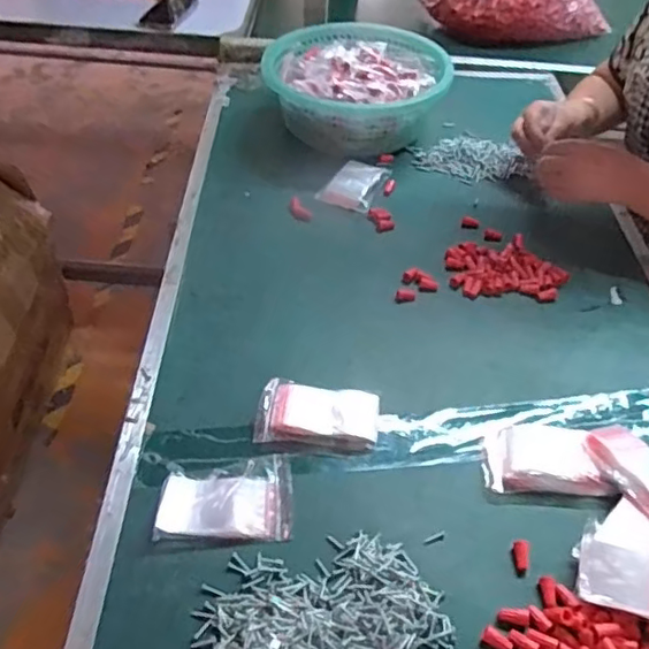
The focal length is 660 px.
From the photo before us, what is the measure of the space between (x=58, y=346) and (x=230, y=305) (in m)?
0.98

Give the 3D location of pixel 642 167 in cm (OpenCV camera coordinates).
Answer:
(39.0, -19.3, 81.5)

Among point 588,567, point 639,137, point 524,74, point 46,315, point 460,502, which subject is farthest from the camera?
point 46,315

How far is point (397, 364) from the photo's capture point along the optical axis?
715mm

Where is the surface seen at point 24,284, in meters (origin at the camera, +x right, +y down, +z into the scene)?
(-0.618, -0.082, 1.371)

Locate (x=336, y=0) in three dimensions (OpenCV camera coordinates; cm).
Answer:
(2.7, -72.8, 149.4)

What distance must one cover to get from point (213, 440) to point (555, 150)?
22.23 inches

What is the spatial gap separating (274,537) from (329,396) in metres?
0.15

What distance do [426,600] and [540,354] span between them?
0.32m

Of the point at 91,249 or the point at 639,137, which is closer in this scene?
the point at 639,137

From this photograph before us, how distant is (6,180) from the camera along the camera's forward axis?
1.42 meters

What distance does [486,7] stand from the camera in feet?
4.12

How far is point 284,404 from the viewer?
0.64m

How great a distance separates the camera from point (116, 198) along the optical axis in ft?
7.54

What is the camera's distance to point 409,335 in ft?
2.44

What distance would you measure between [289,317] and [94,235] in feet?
5.62

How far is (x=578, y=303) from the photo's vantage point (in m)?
0.79

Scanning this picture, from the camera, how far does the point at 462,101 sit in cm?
118.3

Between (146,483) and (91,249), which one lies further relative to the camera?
(91,249)

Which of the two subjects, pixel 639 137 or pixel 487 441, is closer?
pixel 487 441

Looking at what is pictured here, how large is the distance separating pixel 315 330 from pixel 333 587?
29.5 cm

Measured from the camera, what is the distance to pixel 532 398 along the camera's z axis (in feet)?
2.25

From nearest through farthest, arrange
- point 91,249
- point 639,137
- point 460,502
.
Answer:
point 460,502 < point 639,137 < point 91,249
